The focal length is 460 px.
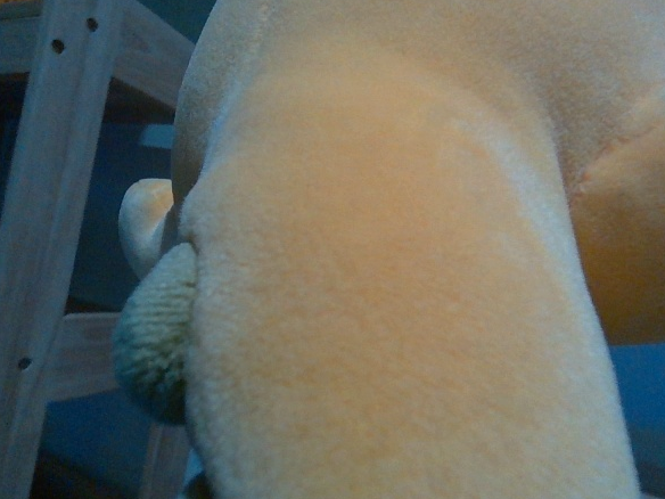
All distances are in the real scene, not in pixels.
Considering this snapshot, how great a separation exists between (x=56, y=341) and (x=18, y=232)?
0.112 meters

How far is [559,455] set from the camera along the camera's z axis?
0.203 ft

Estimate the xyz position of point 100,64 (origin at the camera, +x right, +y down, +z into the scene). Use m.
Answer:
(-0.220, -0.176, 0.438)

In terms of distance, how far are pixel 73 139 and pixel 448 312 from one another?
17.98 inches

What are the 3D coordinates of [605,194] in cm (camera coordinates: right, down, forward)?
(5.1, -1.0, 8.3)

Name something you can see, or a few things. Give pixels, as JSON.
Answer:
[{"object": "plush animal", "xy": [412, 305]}]

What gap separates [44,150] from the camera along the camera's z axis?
1.329 feet

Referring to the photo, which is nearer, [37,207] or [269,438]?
[269,438]

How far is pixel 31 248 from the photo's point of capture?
1.327 ft

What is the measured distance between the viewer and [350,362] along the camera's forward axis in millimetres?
63

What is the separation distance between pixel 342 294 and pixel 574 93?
56 mm

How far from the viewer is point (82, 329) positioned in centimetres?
46.1

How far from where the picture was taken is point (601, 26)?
8.2 cm

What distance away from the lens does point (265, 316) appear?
0.068m

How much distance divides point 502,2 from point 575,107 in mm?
23

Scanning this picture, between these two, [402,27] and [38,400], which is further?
[38,400]

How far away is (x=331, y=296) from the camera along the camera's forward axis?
0.218 ft

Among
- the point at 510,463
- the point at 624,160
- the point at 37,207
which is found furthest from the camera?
the point at 37,207
